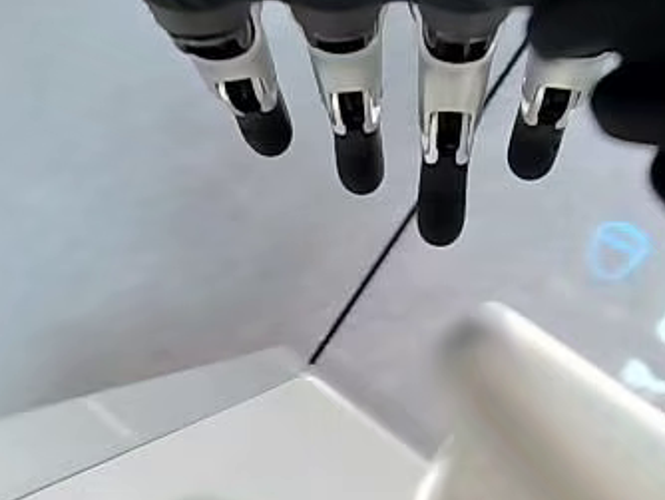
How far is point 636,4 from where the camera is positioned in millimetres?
61

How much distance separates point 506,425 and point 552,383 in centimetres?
2.2

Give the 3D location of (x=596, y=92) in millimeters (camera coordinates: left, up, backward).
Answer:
(-33, 20, -76)

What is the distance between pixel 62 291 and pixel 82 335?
0.043 metres

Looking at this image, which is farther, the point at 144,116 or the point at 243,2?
the point at 144,116

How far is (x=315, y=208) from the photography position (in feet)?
1.792

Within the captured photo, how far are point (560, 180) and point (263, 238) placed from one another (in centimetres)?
25.7

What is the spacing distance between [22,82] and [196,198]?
0.628 ft

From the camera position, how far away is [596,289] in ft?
1.593

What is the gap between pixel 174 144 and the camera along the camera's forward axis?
22.75 inches

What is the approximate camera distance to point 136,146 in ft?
1.922

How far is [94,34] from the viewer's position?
601 millimetres

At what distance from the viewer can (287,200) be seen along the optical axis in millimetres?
552

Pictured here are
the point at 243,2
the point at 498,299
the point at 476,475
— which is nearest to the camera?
the point at 243,2

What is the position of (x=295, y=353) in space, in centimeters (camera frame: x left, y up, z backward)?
(3.0, -8.9, -53.5)

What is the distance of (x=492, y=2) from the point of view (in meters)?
0.080

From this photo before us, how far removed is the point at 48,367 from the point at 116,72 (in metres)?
0.267

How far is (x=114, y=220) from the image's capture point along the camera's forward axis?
1.922 ft

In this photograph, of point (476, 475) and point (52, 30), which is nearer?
point (476, 475)

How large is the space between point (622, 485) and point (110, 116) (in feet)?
1.820

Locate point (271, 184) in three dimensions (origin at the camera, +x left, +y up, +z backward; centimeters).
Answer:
(5.1, 5.6, -55.6)

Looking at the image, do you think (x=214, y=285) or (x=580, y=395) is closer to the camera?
(x=580, y=395)

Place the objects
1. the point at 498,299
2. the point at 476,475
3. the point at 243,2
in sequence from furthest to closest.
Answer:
1. the point at 498,299
2. the point at 476,475
3. the point at 243,2
